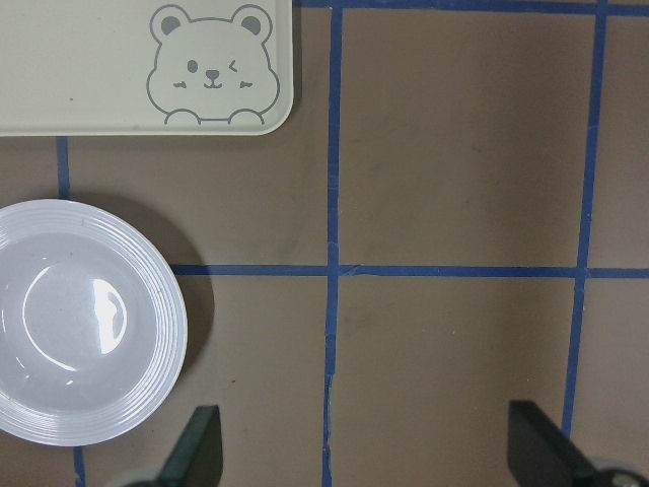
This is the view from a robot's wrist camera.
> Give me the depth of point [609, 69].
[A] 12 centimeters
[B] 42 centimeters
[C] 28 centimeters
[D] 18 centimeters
B
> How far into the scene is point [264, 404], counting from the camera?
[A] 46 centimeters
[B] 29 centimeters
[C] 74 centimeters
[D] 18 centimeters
A
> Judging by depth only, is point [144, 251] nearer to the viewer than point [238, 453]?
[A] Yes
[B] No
A
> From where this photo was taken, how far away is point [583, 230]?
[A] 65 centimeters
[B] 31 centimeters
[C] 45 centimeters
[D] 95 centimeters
C
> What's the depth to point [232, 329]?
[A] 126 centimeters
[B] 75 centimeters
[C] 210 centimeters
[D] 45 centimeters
D
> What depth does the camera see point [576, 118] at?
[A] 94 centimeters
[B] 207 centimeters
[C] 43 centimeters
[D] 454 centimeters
C
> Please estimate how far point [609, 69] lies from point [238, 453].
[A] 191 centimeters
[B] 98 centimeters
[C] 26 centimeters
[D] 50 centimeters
D
